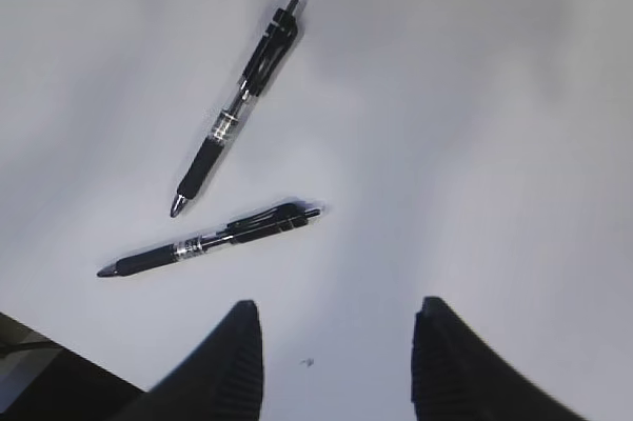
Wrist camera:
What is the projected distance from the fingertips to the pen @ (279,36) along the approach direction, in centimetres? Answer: 20.3 cm
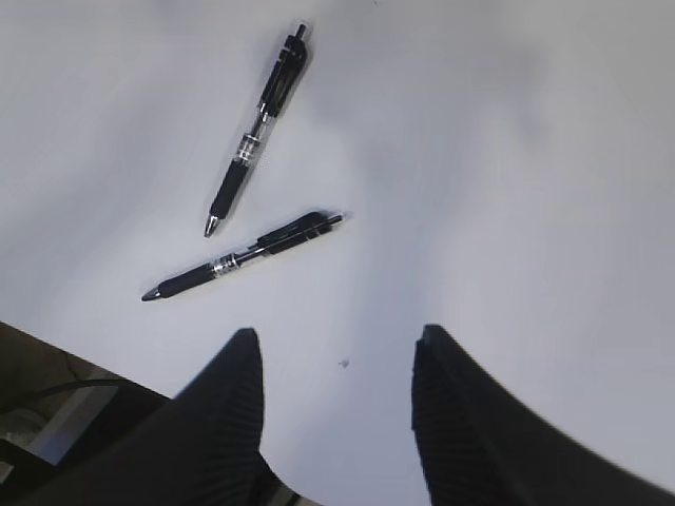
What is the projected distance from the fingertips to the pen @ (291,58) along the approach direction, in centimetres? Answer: 23.6 cm
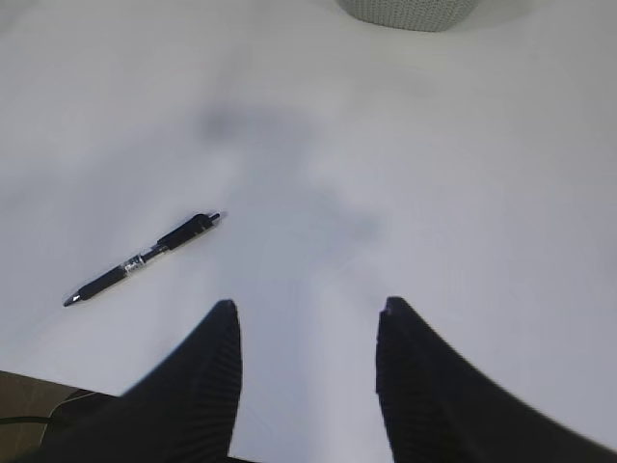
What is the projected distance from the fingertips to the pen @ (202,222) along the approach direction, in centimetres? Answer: 27.6 cm
